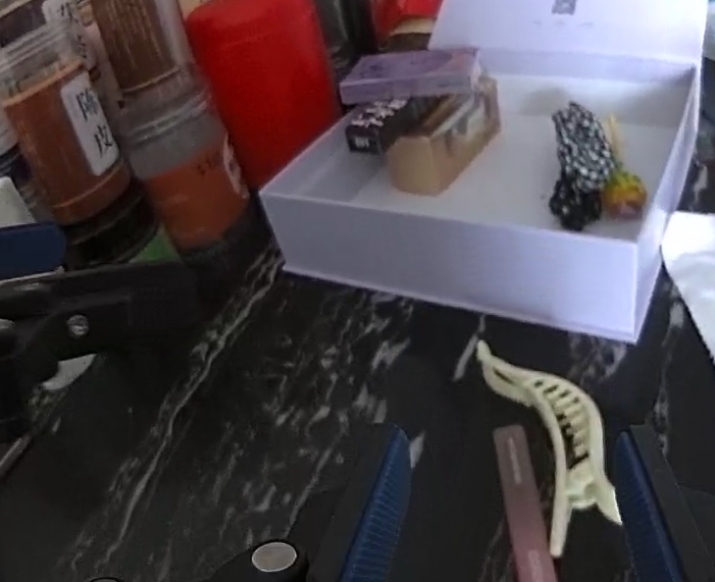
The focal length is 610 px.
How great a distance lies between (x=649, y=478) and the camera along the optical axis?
3.59 inches

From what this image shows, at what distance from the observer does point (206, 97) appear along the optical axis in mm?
387

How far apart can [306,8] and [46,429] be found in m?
0.34

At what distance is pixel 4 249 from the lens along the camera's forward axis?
0.647ft

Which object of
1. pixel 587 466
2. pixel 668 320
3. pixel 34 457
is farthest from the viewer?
pixel 34 457

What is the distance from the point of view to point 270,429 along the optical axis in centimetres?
29.6

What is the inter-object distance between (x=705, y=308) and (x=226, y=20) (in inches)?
14.13

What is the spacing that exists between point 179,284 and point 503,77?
1.261 feet

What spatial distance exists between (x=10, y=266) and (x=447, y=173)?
289mm

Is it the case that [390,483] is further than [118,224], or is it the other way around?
[118,224]

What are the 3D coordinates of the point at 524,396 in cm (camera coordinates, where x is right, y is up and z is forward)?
(7.3, -4.8, 25.9)

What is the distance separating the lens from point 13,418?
0.09m

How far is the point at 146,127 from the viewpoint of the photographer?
0.37 m

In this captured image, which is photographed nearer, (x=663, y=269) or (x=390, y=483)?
(x=390, y=483)

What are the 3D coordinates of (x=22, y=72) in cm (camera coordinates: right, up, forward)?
(-20.2, 12.0, 29.6)

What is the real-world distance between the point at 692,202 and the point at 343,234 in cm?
21.7

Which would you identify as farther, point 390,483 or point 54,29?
point 54,29

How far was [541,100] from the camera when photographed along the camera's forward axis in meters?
0.45

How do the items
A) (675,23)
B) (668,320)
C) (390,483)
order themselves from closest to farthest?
(390,483)
(668,320)
(675,23)

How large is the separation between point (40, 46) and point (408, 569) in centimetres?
32.7

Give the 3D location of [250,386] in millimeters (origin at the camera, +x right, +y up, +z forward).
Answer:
(-59, -51, 323)

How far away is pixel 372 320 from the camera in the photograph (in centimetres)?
33.5

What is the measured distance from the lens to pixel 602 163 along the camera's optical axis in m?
0.31
